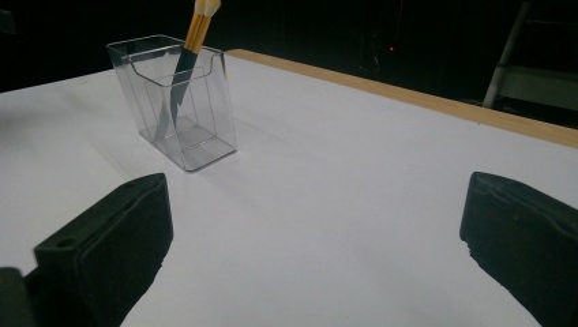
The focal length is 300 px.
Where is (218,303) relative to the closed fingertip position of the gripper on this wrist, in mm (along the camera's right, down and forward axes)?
(-50, 77, 63)

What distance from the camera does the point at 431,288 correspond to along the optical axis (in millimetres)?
179

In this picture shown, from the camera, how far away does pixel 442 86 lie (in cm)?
156.1

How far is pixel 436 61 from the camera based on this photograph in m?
1.555

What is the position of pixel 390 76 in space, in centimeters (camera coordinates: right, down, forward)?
(70.6, -59.9, 204.7)

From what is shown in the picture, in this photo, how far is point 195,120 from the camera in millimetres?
264

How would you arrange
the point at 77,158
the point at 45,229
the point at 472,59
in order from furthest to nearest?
the point at 472,59 > the point at 77,158 > the point at 45,229

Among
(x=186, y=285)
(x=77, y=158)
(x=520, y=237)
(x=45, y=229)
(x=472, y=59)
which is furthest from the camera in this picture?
(x=472, y=59)

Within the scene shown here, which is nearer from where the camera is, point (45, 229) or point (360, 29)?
point (45, 229)

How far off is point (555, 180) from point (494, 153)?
5.3 centimetres

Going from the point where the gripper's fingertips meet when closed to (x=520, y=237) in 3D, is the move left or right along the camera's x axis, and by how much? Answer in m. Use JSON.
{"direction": "right", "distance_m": 0.045}

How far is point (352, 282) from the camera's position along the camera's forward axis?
0.184m

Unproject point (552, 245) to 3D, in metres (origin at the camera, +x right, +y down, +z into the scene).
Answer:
(0.055, 0.017, 0.062)

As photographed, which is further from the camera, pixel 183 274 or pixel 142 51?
pixel 142 51

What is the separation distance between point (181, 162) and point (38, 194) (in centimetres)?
12.9

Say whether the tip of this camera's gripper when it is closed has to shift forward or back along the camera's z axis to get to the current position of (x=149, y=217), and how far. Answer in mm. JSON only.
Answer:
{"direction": "back", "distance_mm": 38}

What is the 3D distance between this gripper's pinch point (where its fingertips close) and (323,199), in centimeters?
14.0

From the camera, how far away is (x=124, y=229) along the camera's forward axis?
0.215ft

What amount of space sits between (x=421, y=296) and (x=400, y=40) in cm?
206.2

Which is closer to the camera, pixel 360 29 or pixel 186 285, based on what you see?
pixel 186 285

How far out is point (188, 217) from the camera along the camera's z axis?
0.235 metres

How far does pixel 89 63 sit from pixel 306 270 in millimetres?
1051

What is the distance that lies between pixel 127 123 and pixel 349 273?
0.333 metres

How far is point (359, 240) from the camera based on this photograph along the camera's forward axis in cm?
21.2

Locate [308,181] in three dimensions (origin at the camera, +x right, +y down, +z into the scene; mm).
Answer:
(18, 17, 269)

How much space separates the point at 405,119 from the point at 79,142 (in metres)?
0.388

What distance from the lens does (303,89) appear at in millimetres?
456
